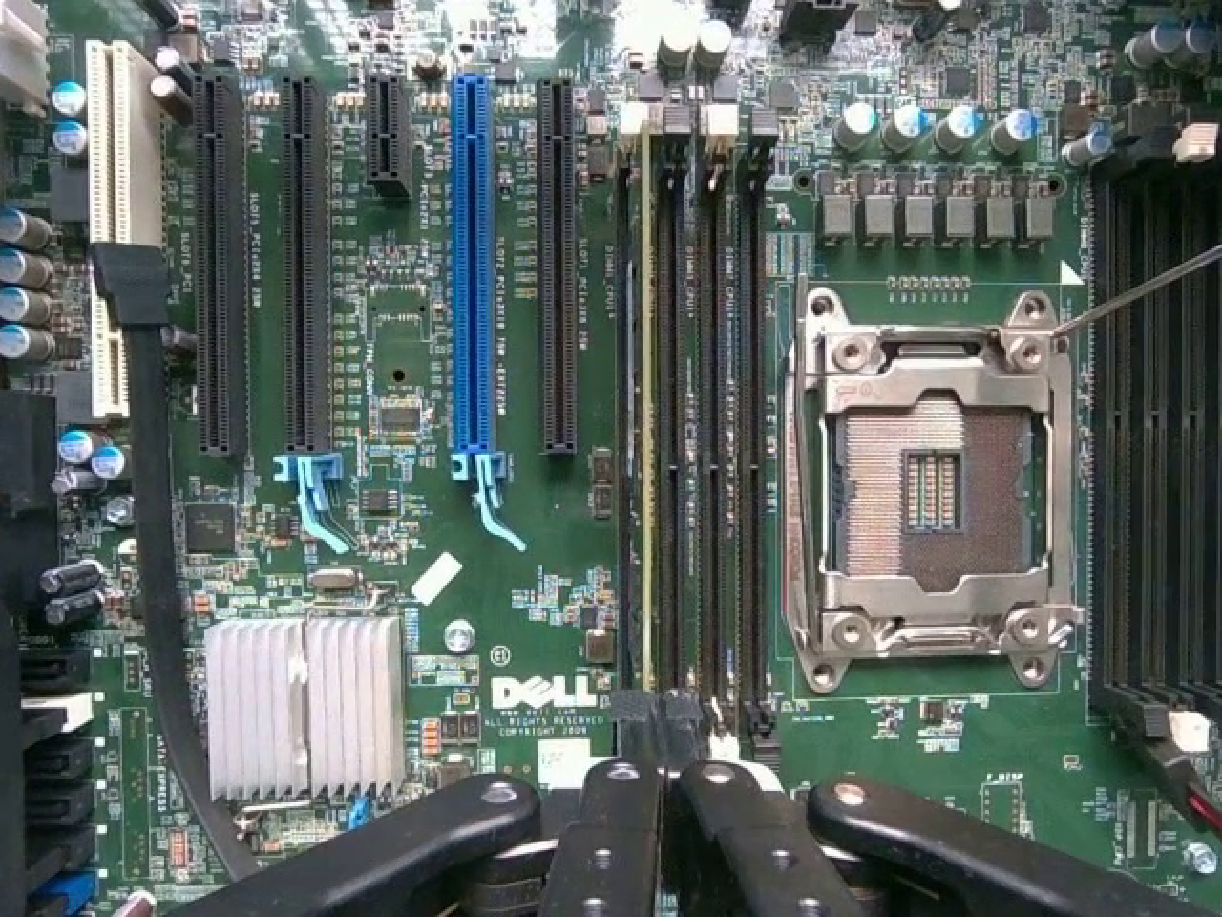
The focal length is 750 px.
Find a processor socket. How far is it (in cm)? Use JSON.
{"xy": [930, 505], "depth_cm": 19.2}
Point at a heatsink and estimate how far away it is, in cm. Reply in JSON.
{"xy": [302, 692], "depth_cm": 18.0}
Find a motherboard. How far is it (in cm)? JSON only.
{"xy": [625, 363], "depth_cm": 18.8}
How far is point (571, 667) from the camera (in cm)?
19.1
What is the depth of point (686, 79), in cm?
19.0
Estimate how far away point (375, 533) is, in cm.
18.8
